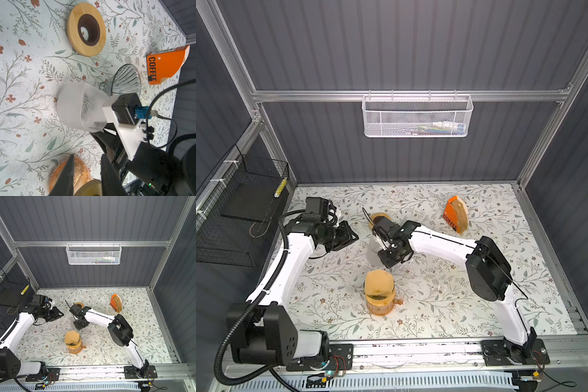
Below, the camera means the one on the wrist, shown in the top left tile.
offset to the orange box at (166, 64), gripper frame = Right by 28 cm / up by 1 cm / forward by 33 cm
